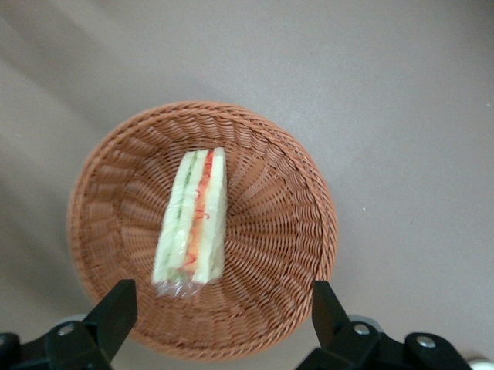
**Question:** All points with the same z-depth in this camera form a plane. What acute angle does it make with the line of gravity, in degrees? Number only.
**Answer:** 81

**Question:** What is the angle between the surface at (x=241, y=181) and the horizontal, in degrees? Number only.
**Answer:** 1

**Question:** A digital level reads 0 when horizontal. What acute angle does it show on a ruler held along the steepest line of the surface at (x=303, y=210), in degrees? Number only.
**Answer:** 64

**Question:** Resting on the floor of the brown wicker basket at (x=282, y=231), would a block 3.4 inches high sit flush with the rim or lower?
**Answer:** No

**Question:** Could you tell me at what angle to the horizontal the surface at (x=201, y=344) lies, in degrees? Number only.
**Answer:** 56

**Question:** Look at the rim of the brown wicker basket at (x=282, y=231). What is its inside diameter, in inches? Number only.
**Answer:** 10.8

